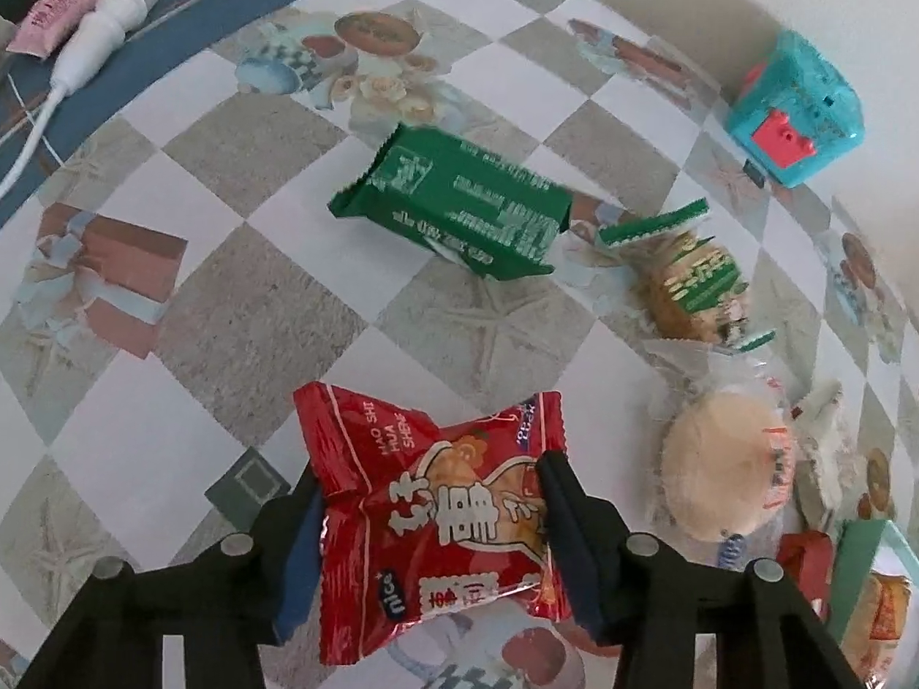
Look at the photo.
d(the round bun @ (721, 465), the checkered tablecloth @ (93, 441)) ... 223 mm
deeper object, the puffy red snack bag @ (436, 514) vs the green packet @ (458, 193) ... the green packet
